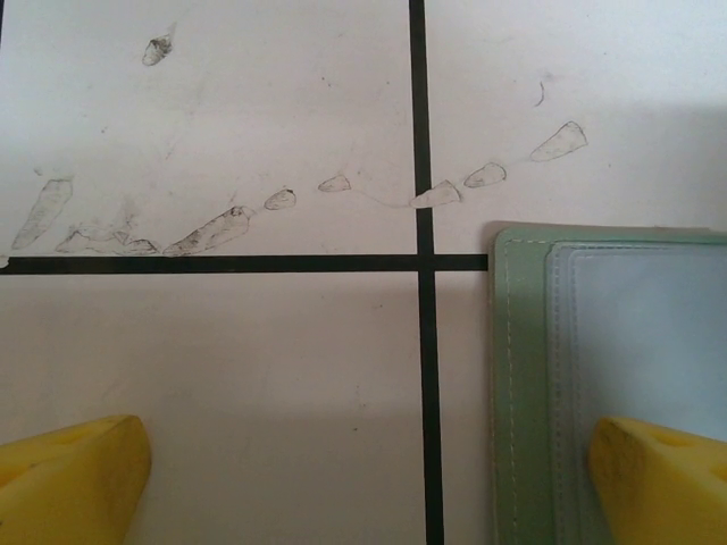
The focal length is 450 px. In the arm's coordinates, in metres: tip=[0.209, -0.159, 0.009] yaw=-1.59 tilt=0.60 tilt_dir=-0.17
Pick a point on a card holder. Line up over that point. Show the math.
Card holder: at (523, 376)
Where the gripper would land: (365, 433)
Offset right in the image ≈ 0.036 m
Offset up in the image ≈ 0.013 m
Image right, in the arm's axes = (cos(yaw), sin(yaw)) = (cos(-1.59), sin(-1.59)) = (-0.019, -1.000)
Image up, in the arm's axes = (-sin(yaw), cos(yaw)) = (1.000, -0.019)
Move = offset right * image right + offset up * image up = 0.036 * (-0.019, -1.000) + 0.013 * (1.000, -0.019) = (0.012, -0.036) m
Goal = tip + move = (0.209, -0.159) + (0.012, -0.036) = (0.221, -0.195) m
Length of the move = sqrt(0.012^2 + (-0.036)^2) = 0.038 m
Lined up before moving (within 0.02 m)? 0.038 >= 0.02, so no
